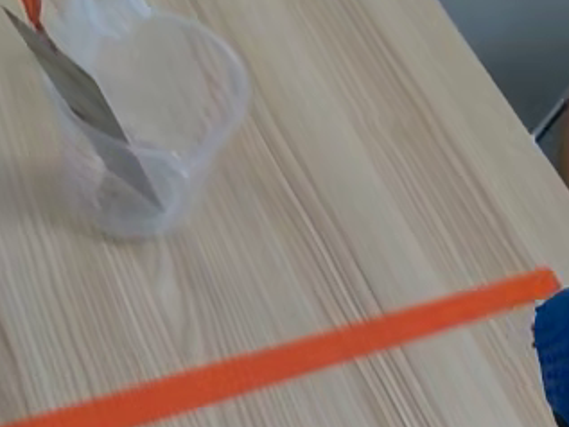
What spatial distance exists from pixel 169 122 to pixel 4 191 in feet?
0.312

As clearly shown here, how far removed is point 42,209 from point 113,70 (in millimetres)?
81

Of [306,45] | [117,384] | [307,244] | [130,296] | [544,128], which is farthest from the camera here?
[544,128]

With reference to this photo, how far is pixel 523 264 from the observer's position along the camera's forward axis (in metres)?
0.456

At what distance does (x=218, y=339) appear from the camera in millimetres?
360

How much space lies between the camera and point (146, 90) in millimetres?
391

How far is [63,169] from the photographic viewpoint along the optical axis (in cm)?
37.3

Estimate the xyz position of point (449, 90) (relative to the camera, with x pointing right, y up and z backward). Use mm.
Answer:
(125, 92, -541)

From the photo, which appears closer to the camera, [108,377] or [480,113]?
[108,377]

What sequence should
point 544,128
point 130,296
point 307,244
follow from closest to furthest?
point 130,296 → point 307,244 → point 544,128

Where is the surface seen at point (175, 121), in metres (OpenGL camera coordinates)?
(-0.060, 0.050, -0.401)

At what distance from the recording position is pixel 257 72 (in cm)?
48.9

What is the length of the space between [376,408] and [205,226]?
138 millimetres

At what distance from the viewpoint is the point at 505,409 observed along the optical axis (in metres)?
0.385

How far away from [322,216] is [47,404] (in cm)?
19.4

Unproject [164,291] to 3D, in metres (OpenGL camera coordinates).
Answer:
(-0.062, -0.041, -0.368)

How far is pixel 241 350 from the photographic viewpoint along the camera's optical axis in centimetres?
36.0

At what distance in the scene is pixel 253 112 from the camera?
46.6 cm

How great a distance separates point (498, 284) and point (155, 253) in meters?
0.214

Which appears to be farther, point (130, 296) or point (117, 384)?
point (130, 296)

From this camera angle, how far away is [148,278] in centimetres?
37.0

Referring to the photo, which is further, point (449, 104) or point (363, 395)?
point (449, 104)

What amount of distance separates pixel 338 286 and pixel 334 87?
0.164 m
